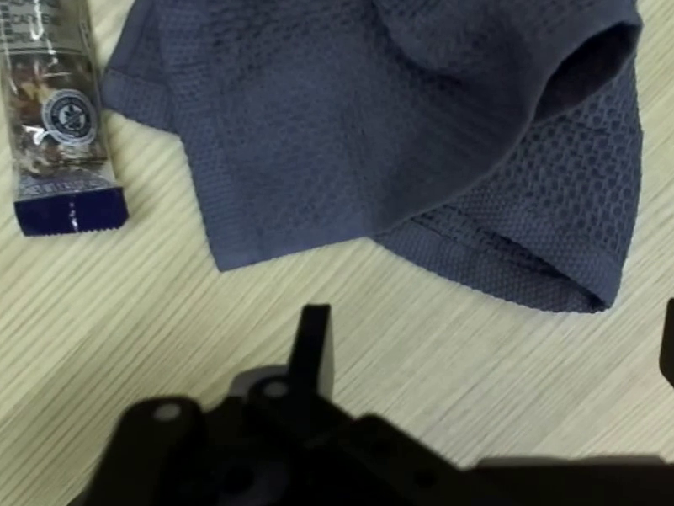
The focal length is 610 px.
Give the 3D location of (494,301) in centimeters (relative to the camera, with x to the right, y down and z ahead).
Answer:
(7.5, 2.3, 28.7)

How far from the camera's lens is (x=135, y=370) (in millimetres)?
280

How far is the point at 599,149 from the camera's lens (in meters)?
0.24

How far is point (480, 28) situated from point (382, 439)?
152 mm

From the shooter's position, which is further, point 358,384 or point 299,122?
point 358,384

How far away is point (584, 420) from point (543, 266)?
95 millimetres

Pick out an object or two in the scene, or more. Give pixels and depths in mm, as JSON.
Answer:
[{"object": "crumpled blue-grey towel", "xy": [342, 110], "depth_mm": 254}, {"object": "wrapped nut bar", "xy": [48, 85], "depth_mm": 232}]

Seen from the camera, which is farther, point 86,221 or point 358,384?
point 358,384

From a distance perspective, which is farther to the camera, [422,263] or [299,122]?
[422,263]

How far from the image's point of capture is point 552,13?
0.560ft

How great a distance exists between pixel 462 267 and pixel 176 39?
0.15 meters

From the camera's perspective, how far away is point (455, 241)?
0.28m

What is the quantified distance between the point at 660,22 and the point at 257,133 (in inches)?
7.32

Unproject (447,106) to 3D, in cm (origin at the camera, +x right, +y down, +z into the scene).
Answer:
(4.3, -5.7, 23.6)

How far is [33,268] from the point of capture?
0.27 m

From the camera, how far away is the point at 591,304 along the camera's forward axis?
26.0 centimetres

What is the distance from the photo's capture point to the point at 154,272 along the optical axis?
272mm

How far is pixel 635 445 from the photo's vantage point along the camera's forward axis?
310 millimetres
